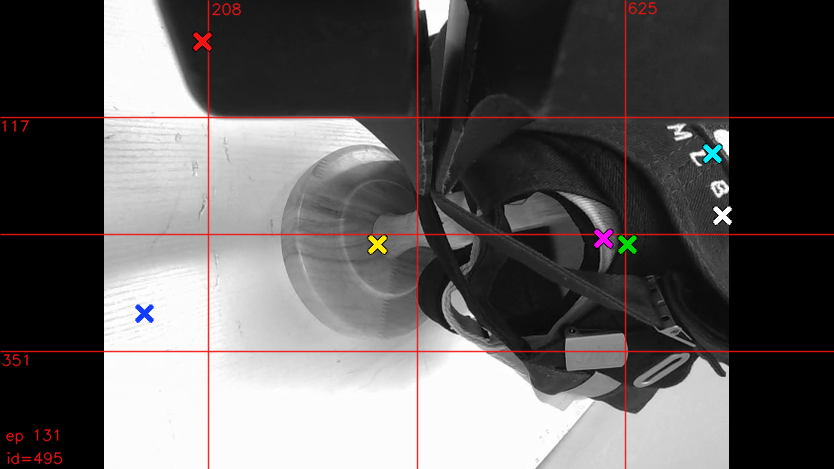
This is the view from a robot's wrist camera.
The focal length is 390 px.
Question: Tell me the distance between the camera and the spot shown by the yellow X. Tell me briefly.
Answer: That's 29.3 cm.

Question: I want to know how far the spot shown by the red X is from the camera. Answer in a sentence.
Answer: The spot shown by the red X sits about 3.0 cm away.

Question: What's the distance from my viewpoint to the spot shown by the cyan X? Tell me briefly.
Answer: Roughly 14.1 cm from the viewpoint.

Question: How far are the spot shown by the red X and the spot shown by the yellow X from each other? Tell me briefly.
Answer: I get 26.5 cm.

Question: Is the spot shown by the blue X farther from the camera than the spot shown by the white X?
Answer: yes

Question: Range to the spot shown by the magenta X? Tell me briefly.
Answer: About 14.8 cm from the camera.

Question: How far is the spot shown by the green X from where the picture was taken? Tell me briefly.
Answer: The depth is 14.6 cm.

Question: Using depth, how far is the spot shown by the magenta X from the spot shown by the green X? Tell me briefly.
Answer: Estimated: 0.9 cm.

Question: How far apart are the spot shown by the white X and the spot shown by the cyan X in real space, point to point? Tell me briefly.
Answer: Just about 2.3 cm.

